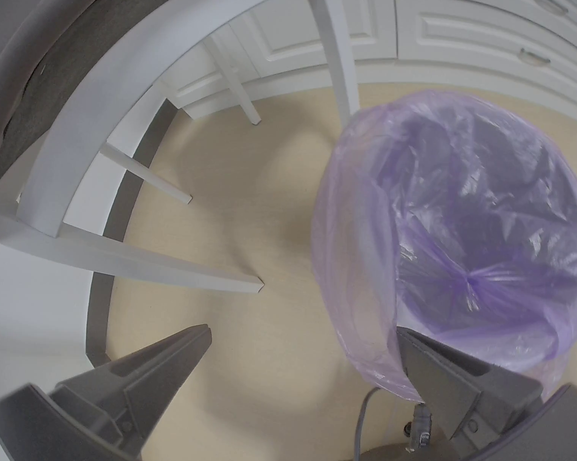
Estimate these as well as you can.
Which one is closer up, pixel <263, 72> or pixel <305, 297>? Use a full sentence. For pixel <263, 72> versus pixel <305, 297>, closer to the camera is pixel <305, 297>.
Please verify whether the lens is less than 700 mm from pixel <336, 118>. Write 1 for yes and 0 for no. 1
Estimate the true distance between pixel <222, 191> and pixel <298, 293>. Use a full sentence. Taking depth into account, pixel <222, 191> and pixel <298, 293> are 350 mm apart.
